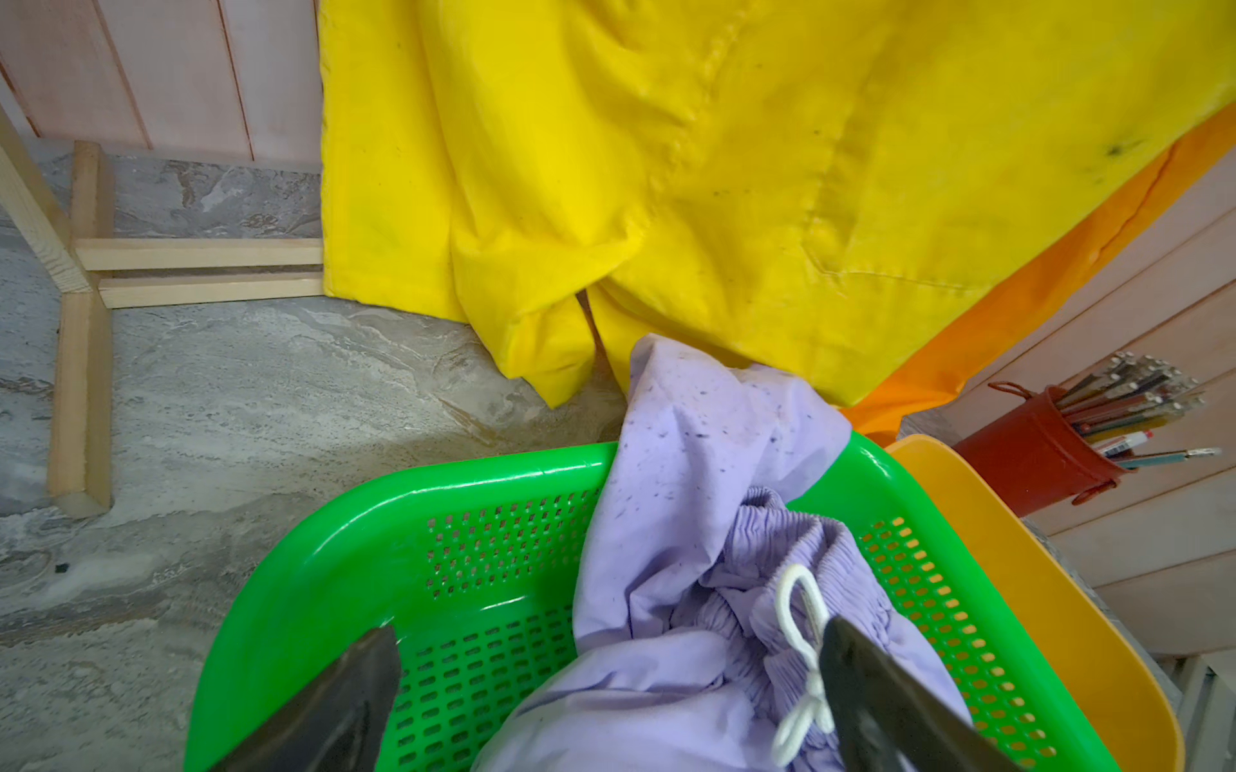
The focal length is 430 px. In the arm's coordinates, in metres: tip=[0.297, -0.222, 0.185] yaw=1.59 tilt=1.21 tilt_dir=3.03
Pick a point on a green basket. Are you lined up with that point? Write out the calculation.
Green basket: at (444, 551)
Spot straight below the gripper: (505, 719)
Offset right in the picture: about -0.041 m
Offset up in the picture: about 0.057 m
Picture right, in the arm's axes = (cos(yaw), sin(yaw)) = (cos(1.59), sin(1.59)) = (-0.019, 1.000)
Picture up, in the arm's axes = (-sin(yaw), cos(yaw)) = (-1.000, -0.019)
Move = offset right * picture right + offset up * picture up = -0.041 * (-0.019, 1.000) + 0.057 * (-1.000, -0.019) = (-0.056, -0.042) m
New position = tip + move = (0.297, -0.222) + (-0.056, -0.042) = (0.241, -0.264) m
Distance to move = sqrt((-0.056)^2 + (-0.042)^2) = 0.070 m
Lined up (within 0.02 m)? 0.070 >= 0.02, so no
